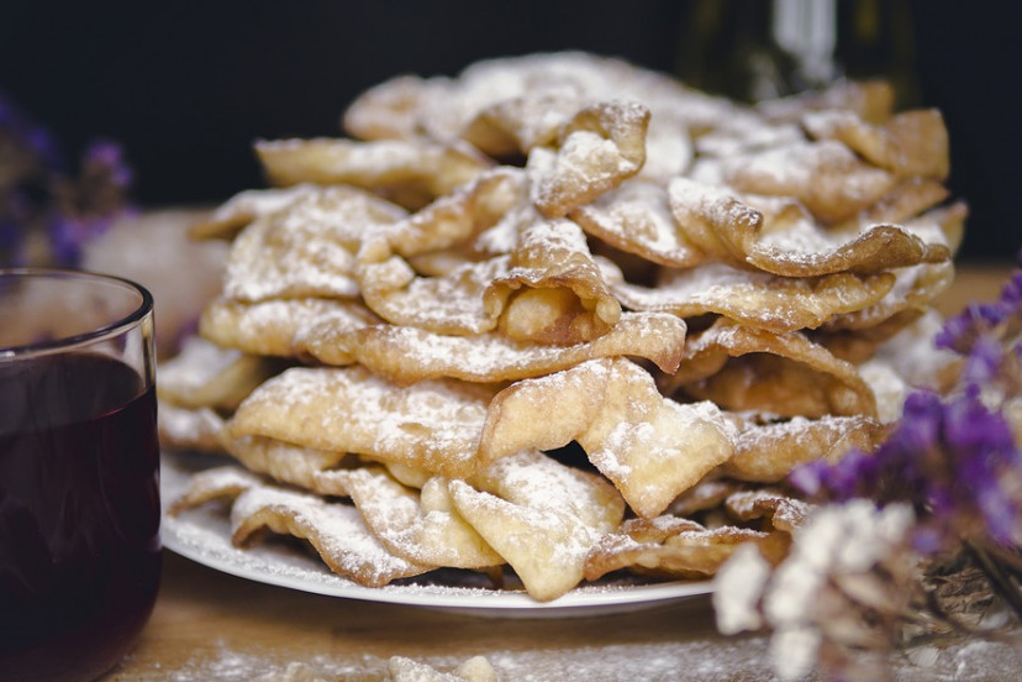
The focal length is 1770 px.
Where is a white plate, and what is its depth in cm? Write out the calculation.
Location: (417, 591)
Edges: (159, 533), (706, 594)
Apparent size = √((706 − 159)² + (594 − 533)²) = 550 px
Physical size ≈ 14.2 cm
Distance from the camera = focal length × physical size / apparent size = 1770 × 14.2 / 550 = 45.7 cm
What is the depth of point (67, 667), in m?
0.438
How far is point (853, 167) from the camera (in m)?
0.506
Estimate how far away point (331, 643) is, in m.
0.475
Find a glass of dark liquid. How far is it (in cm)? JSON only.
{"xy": [0, 475], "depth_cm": 41.7}
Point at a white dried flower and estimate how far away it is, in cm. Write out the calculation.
Location: (807, 578)
Edges: (726, 631), (901, 504)
Apparent size = √((901 − 726)² + (631 − 504)²) = 216 px
Physical size ≈ 4.4 cm
Distance from the camera = focal length × physical size / apparent size = 1770 × 4.4 / 216 = 36.1 cm
